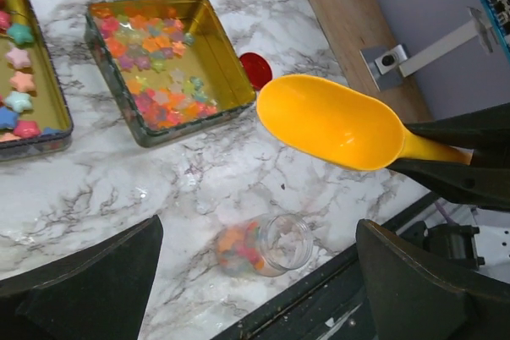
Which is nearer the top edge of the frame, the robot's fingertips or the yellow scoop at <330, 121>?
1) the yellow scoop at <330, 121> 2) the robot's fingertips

1) the yellow scoop at <330, 121>

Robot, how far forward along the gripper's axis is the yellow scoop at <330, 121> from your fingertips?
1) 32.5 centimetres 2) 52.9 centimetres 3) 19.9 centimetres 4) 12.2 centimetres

4) 12.2 centimetres

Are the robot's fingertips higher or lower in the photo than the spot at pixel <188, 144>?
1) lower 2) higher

1) lower

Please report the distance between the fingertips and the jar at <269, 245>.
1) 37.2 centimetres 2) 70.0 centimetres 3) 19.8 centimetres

3) 19.8 centimetres

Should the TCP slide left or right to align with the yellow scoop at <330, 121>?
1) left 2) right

2) right

